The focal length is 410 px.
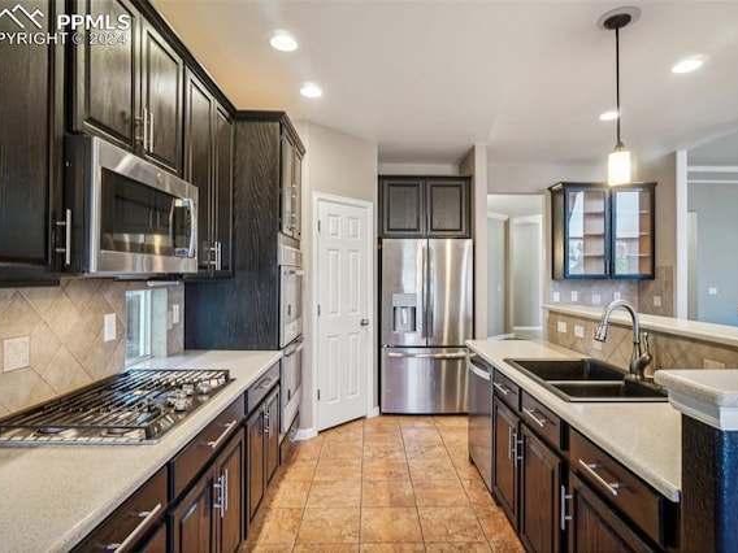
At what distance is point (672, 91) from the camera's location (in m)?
2.99

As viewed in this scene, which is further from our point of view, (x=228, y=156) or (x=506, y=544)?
(x=228, y=156)

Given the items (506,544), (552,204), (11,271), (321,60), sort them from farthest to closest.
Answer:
1. (552,204)
2. (321,60)
3. (506,544)
4. (11,271)

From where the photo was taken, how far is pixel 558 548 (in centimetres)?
155

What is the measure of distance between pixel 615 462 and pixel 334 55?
8.25ft

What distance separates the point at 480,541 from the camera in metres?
2.14

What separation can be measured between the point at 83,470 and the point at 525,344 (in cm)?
259

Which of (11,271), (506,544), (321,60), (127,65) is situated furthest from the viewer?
(321,60)

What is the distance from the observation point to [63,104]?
121 cm

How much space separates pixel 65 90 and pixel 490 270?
788 cm

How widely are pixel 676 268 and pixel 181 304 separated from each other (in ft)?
16.0

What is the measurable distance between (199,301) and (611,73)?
3.13 m

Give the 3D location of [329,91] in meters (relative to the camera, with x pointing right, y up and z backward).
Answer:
(-0.29, 1.36, -3.06)

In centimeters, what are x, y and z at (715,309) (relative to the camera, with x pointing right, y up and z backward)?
(509, -48, -591)

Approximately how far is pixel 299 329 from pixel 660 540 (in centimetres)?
270

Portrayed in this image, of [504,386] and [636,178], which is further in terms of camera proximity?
[636,178]

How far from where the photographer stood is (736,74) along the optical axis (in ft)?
8.96

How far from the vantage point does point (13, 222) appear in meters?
1.05

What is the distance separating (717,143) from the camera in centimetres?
443

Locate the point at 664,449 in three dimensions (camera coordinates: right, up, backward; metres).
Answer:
(0.81, -0.47, -1.10)

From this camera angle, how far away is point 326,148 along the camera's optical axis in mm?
3756

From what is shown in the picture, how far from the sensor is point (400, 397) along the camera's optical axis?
4156 millimetres
